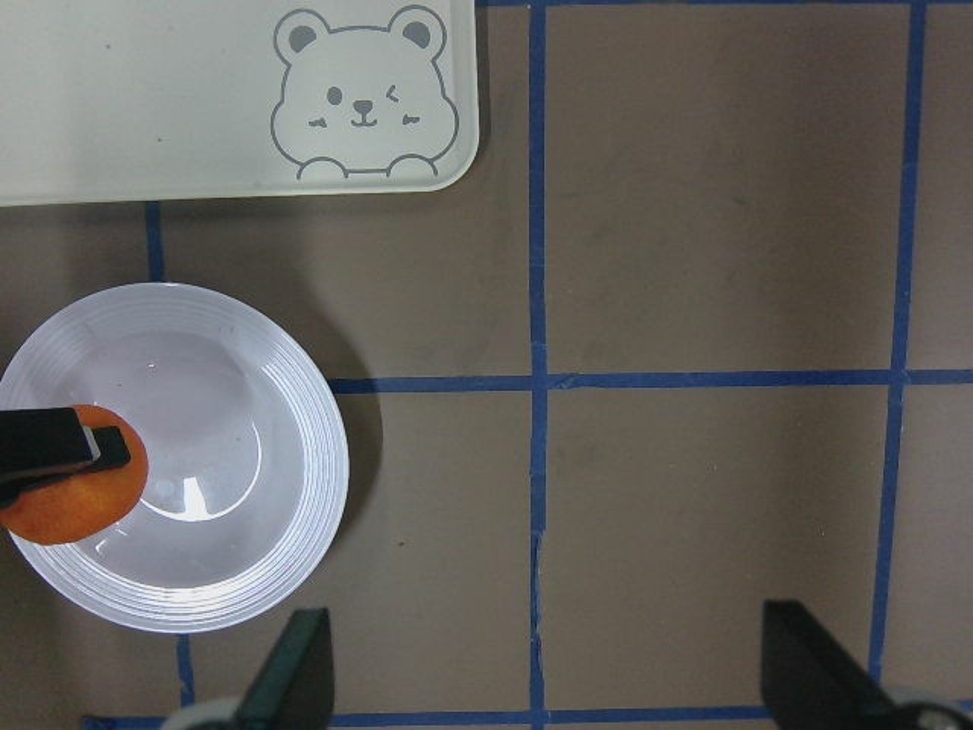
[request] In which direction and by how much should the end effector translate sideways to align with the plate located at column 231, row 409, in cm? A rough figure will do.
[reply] left 18
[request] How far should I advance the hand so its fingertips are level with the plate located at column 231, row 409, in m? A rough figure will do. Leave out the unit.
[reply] 0.30
